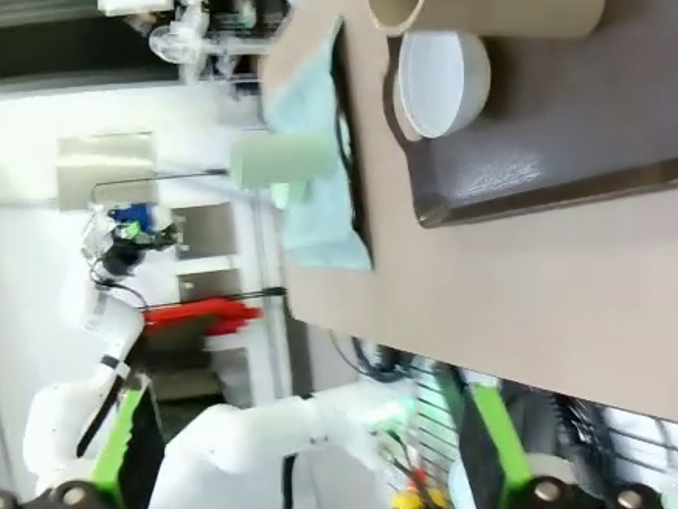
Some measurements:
<question>Give me the direct distance from the brown tray at 590,124 to the spot at pixel 300,280. [m]</question>
<answer>~0.82 m</answer>
<question>Is the distance from the camera to the brown tray at 590,124 greater than the distance to the spot at pixel 143,123? Answer yes or no.</question>
<answer>No</answer>
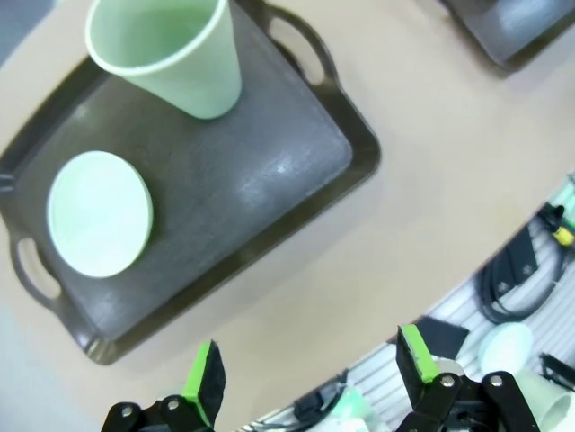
<question>Give me the direct distance from the pale green bowl at 100,213 to the spot at pixel 121,106. [m]</question>
<answer>~0.11 m</answer>
